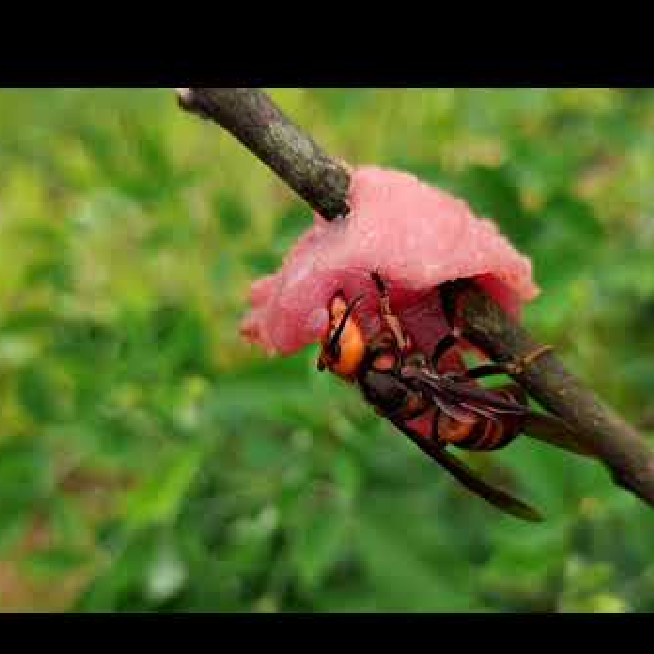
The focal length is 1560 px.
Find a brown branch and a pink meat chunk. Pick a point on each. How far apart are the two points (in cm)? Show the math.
Brown branch: pixel (275, 143), depth ~ 22.0 cm
Pink meat chunk: pixel (390, 250), depth ~ 24.0 cm
Difference in the image plane ~ 2.1 cm
Depth difference = 24.0 - 22.0 = 2.0 cm
Total distance = sqrt(difference in the image plane**2 + depth difference**2) = sqrt(2.1**2 + 2.0**2) = 2.9 cm
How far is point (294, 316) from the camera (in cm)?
25.4
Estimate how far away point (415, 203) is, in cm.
24.6
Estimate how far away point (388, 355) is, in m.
0.267
